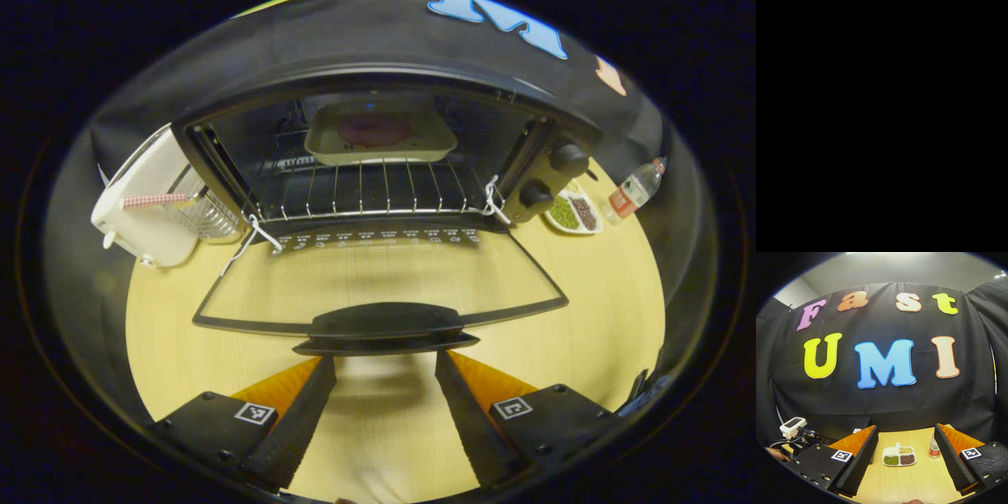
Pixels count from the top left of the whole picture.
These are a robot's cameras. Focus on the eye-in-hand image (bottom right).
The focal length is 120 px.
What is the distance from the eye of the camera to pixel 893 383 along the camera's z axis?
622mm

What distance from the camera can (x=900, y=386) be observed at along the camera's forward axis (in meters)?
0.621

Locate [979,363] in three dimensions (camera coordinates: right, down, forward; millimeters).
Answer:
(614, -112, 512)

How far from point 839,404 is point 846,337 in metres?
0.469

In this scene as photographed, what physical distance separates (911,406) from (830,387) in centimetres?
52.0

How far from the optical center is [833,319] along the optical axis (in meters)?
0.634

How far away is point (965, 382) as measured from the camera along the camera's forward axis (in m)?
0.558

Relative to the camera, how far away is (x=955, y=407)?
58.2 centimetres

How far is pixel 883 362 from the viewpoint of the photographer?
0.619 metres

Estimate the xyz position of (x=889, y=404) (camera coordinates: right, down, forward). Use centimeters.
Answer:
(3.9, 17.3, 63.7)

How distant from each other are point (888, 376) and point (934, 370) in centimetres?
27.1

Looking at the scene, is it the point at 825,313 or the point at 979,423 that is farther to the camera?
the point at 825,313

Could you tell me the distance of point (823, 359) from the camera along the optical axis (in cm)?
65.1

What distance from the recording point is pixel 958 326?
1.771 ft

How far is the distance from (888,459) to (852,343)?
2.392ft
